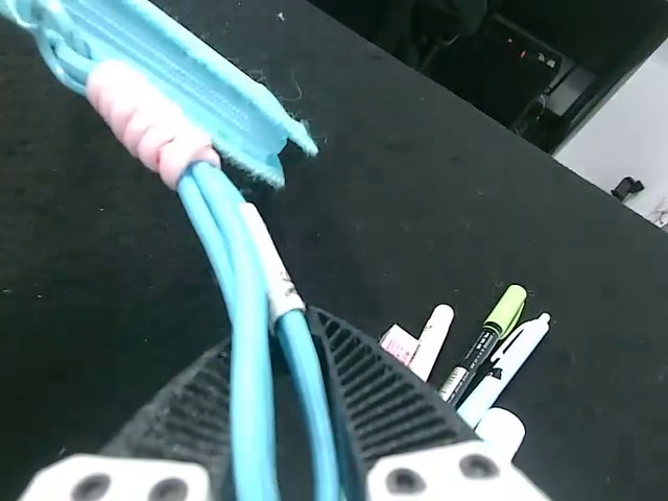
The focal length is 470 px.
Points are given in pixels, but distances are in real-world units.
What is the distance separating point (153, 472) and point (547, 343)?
0.880 ft

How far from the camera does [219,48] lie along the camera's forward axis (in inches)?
13.75

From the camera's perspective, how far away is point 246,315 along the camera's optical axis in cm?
10.9

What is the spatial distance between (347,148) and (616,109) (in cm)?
150.8

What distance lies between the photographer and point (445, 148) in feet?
1.193

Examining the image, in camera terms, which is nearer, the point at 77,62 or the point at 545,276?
the point at 77,62

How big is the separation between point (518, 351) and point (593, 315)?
78 millimetres

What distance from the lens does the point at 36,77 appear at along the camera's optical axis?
28.5 cm

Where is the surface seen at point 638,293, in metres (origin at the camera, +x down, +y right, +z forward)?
(0.034, 0.219, 0.336)

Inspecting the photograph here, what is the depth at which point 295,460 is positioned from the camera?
0.206m

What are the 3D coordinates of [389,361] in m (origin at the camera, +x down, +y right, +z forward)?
(0.025, 0.014, 0.104)

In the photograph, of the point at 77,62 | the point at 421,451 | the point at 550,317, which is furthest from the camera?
the point at 550,317

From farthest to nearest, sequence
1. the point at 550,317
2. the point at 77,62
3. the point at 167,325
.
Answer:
the point at 550,317 > the point at 167,325 > the point at 77,62

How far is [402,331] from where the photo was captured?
0.803 feet

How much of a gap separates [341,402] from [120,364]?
0.146 meters

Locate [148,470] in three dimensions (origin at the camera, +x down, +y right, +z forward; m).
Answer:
(0.033, -0.027, 0.071)

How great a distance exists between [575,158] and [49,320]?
1.746 m

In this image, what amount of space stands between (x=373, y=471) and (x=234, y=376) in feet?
0.118

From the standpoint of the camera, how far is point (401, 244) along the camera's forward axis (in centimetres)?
29.6

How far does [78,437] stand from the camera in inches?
7.32

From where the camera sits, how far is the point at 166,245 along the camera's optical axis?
0.807 feet

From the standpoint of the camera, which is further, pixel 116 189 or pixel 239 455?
pixel 116 189

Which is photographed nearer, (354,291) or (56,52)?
(56,52)
